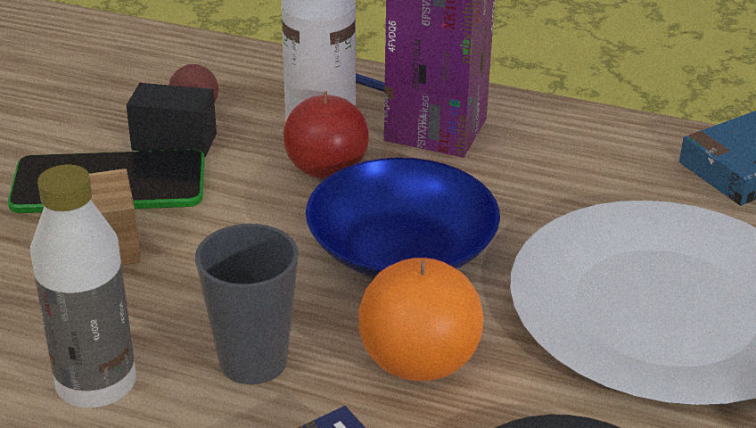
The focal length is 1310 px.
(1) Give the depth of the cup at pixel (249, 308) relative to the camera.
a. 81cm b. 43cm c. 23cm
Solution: a
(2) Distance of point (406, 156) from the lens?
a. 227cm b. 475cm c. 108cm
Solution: c
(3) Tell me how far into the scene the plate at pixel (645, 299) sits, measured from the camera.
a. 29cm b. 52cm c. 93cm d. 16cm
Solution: c
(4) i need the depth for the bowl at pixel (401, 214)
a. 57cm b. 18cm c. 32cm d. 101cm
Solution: d
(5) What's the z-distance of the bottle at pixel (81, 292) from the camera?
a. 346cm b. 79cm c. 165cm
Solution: b
